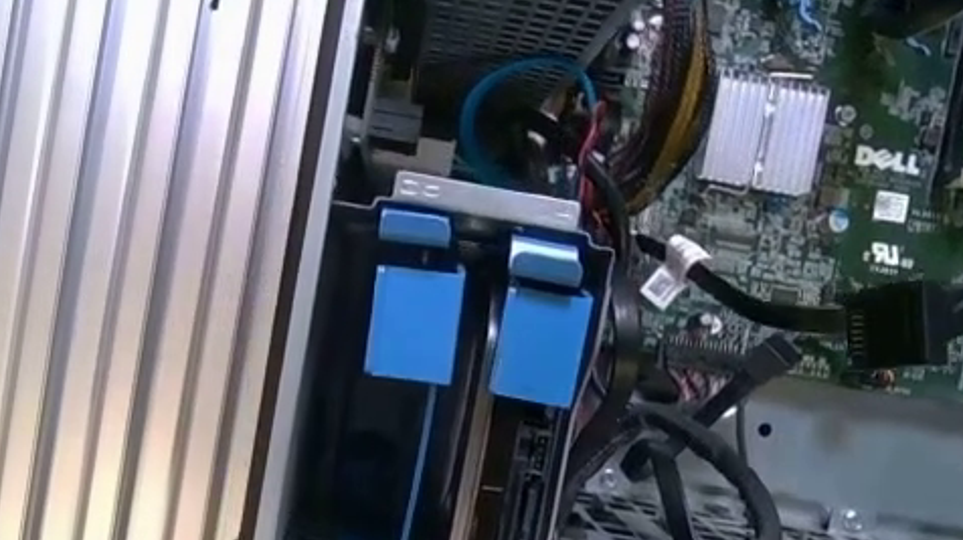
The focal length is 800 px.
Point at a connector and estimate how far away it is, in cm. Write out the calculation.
Position in the image: (897, 322)
Endpoints: (895, 284), (900, 367)
Apparent size = √((900 − 895)² + (367 − 284)²) = 83 px
Physical size ≈ 1.4 cm
Depth = focal length × physical size / apparent size = 800 × 1.4 / 83 = 13.5 cm
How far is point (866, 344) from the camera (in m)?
0.135
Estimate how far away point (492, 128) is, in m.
0.255
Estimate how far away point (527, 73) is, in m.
0.245
